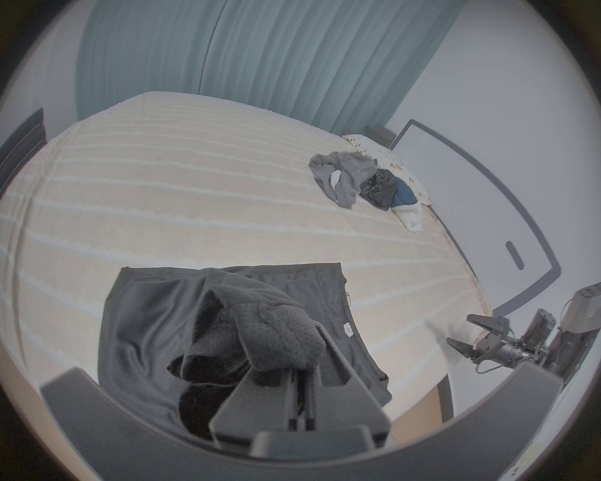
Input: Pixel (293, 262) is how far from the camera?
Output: 25.5 cm
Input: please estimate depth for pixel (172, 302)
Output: 13.8 cm
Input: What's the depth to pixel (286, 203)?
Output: 33.7 cm
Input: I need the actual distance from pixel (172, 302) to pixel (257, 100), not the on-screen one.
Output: 149.4 cm
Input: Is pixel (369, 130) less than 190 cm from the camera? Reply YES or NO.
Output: YES
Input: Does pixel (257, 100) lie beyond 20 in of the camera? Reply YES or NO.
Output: YES
